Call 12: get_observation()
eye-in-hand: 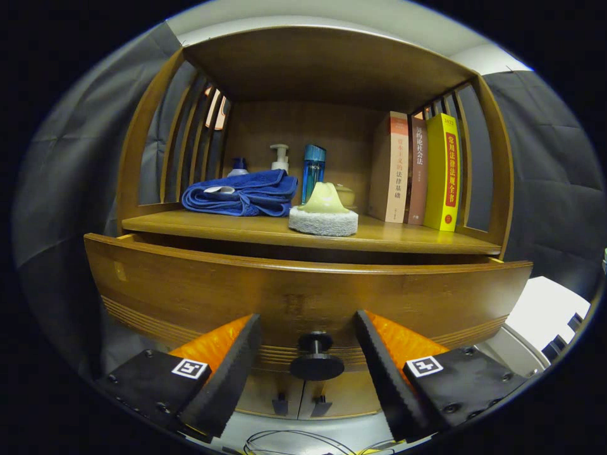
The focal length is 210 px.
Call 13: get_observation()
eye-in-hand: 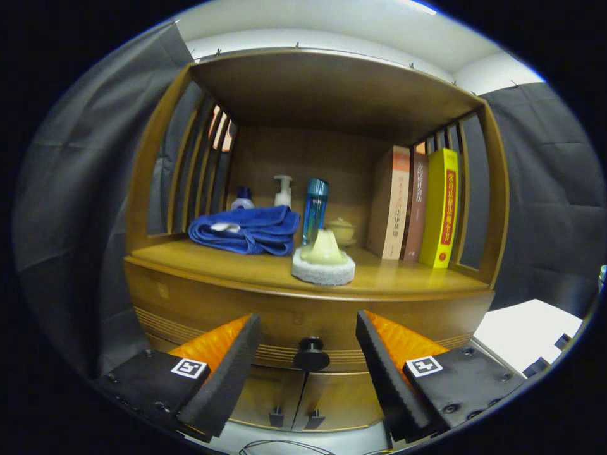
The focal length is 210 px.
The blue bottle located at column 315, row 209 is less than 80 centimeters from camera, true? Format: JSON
{"answer": true}
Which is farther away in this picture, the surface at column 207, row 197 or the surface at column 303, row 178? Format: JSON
{"answer": "surface at column 303, row 178"}
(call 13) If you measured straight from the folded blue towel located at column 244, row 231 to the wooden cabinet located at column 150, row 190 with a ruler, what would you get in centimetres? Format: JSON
{"answer_cm": 18.2}
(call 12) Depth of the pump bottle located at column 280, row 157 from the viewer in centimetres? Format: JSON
{"answer_cm": 51.8}
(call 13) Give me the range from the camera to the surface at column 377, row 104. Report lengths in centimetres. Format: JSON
{"answer_cm": 37.6}
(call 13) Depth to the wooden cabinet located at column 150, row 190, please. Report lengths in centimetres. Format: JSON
{"answer_cm": 25.9}
